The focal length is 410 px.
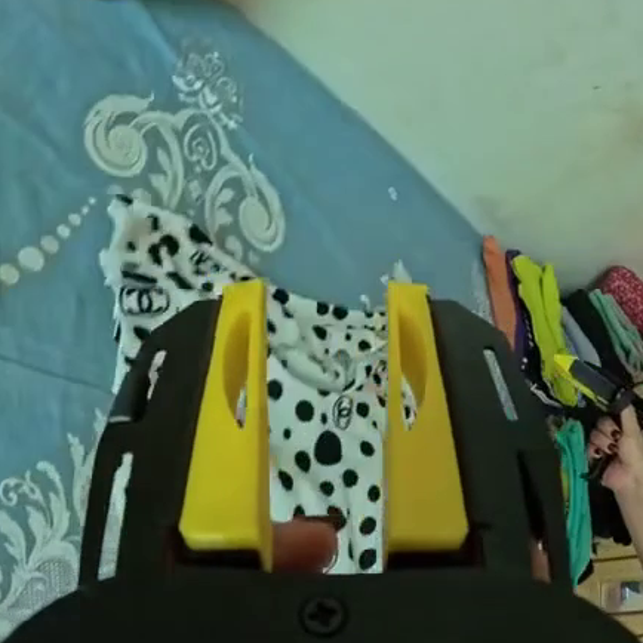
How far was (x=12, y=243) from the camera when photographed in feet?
0.84

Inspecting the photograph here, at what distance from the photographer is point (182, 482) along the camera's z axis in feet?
0.23

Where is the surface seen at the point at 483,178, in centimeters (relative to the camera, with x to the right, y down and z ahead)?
(39.9, -34.8, 93.4)

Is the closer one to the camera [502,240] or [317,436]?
[317,436]

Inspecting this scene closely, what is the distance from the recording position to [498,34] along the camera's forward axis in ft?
1.88

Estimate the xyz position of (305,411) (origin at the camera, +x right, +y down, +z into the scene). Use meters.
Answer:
(-0.017, 0.095, 0.435)

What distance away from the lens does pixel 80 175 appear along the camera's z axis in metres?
0.31

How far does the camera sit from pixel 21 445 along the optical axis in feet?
0.76

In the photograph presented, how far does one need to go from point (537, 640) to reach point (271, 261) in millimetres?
444

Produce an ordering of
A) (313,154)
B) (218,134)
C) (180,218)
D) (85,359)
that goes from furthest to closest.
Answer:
(313,154) > (218,134) > (180,218) > (85,359)

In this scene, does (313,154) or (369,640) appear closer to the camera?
(369,640)

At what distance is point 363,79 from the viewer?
672 millimetres

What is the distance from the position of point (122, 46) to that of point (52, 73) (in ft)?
0.33

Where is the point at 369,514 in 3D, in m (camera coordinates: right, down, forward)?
(0.057, 0.230, 0.463)

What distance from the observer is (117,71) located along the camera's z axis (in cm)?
35.7

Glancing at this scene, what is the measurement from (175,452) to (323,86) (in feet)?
2.41

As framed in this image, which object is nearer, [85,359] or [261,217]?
[85,359]

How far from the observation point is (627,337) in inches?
47.20

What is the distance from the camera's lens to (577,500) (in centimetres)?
79.3

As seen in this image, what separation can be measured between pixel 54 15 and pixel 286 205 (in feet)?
1.16

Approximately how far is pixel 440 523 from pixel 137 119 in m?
0.44

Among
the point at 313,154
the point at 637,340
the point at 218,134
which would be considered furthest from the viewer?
the point at 637,340

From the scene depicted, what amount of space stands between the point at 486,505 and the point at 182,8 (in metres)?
0.63
